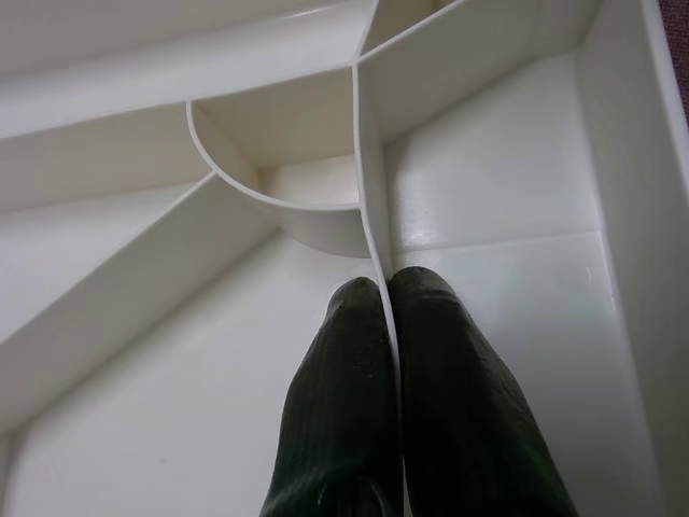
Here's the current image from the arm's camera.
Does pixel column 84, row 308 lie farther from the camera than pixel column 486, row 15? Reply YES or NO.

YES

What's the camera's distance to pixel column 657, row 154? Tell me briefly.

Somewhere near 8.2 centimeters.

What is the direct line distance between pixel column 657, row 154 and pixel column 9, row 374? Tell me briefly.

The distance is about 17.7 centimeters.

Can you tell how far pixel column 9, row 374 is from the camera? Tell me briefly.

Close to 13.0 centimeters.

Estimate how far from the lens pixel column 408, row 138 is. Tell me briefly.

12.8 centimeters from the camera.

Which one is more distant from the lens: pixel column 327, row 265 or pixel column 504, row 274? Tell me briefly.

Pixel column 327, row 265, it's more distant.

